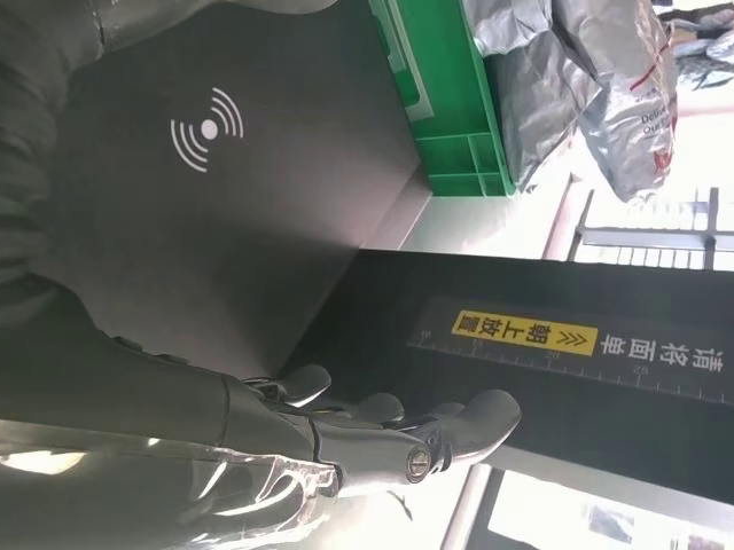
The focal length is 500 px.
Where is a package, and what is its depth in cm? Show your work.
Position in the image: (506, 22)
Edge pixels: (469, 28), (549, 28)
Apparent size = 549 - 469 = 80 px
True size ≈ 6.1 cm
Depth = focal length * true size / apparent size = 500 * 6.1 / 80 = 38.1 cm
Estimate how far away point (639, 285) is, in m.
0.301
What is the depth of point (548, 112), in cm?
42.3
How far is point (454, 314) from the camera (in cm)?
33.6
